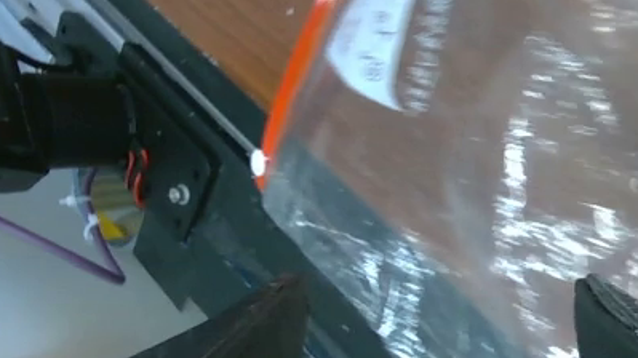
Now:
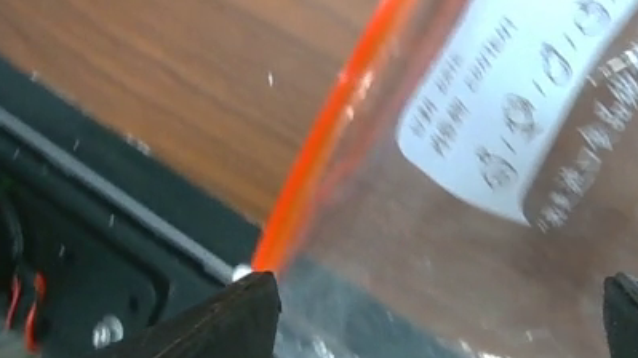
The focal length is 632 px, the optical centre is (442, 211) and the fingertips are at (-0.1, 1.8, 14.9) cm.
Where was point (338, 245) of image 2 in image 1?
[308, 131]
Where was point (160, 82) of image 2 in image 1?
[226, 13]
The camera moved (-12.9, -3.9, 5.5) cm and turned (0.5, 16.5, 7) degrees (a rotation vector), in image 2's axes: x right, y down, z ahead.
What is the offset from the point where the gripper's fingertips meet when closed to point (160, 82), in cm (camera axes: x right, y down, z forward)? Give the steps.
Match in image 1: (226, 13)
Lens distortion: small
With the camera's turn undone = (226, 13) rotated by (-0.5, -16.5, -7) degrees = (-33, 31)
Disparity in x = -33 − 160 = -193 px
Pixels from centre = -33 − 442 = -475 px
Depth = (focal length × move right − pixels from centre × move ahead) / disparity = (632 × (-12.9) − (-475) × 5.5) / (-193) = (-8152.8 − (-2612.5)) / (-193) = -5540.3 / (-193) = 28.7 cm
Right of the camera = (x − centre x) × depth / focal length = (160 − 442) × 28.7 / 632 = -12.8 cm
Down from the camera = (y − centre y) × depth / focal length = (82 − 211) × 28.7 / 632 = -5.9 cm
From the fingertips = (right, down, depth) − fingertips = (-12.8, -5.9, 28.7) − (-0.1, 1.8, 14.9) = (-12.7, -7.7, 13.8) cm
Between the fingers? no
